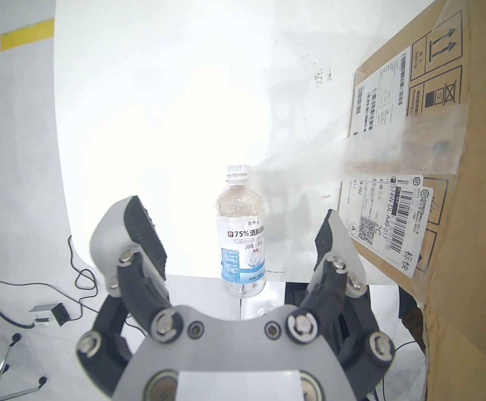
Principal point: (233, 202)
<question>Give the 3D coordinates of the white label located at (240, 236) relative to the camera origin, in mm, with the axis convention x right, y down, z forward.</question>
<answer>6, 39, 215</answer>
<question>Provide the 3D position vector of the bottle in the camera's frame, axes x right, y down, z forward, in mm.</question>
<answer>4, 5, 216</answer>
